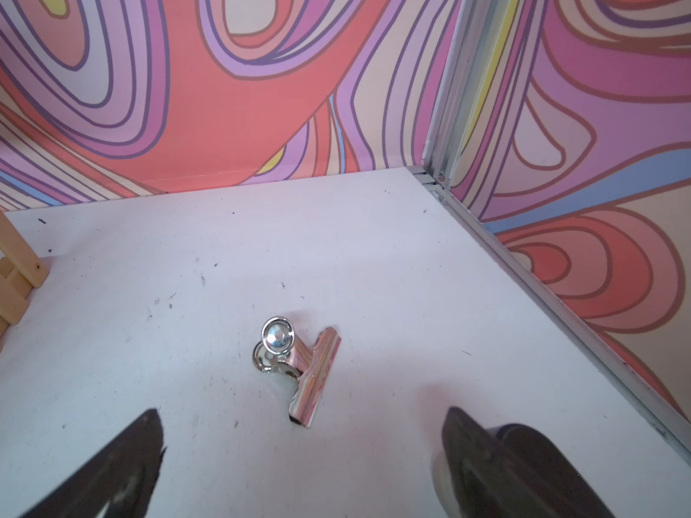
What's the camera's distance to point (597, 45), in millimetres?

Maybe 267mm.

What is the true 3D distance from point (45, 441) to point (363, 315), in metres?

It comes to 0.22m.

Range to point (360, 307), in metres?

Its depth is about 0.25m.

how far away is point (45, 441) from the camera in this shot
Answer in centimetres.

Roughly 15cm from the viewpoint.

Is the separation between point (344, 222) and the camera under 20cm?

No

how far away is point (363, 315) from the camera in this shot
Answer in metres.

It's 0.24m away.

